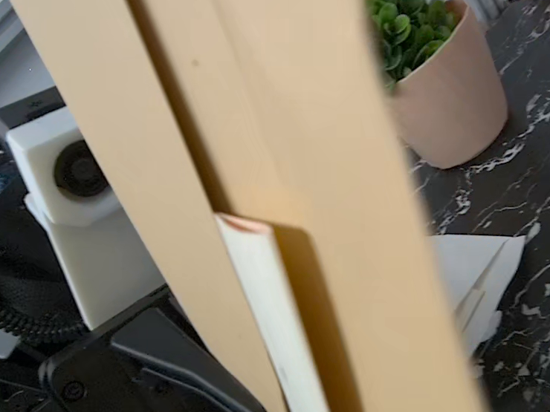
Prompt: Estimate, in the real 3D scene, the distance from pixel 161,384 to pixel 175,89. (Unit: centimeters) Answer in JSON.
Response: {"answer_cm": 13.3}

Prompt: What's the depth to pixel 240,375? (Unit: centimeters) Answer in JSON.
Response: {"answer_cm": 15.0}

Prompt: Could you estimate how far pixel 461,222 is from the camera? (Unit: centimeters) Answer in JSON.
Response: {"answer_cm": 47.4}

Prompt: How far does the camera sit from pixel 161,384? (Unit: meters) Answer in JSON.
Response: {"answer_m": 0.193}

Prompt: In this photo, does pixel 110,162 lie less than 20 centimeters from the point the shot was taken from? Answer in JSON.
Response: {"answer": true}

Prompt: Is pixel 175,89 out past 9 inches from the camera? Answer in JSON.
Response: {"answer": false}

